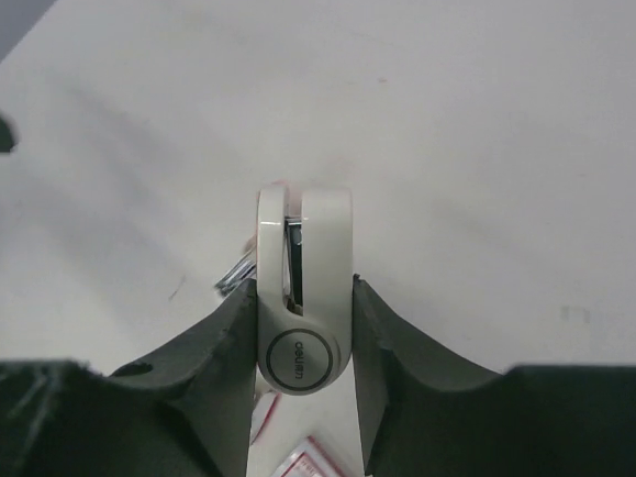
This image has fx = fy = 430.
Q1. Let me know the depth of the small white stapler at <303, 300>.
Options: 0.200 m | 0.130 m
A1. 0.130 m

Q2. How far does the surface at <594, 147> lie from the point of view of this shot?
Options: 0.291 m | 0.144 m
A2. 0.291 m

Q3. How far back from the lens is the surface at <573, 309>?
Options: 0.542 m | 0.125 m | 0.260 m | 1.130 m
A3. 0.260 m

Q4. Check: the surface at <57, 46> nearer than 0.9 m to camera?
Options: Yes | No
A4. Yes

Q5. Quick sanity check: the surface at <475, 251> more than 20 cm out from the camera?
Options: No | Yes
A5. Yes

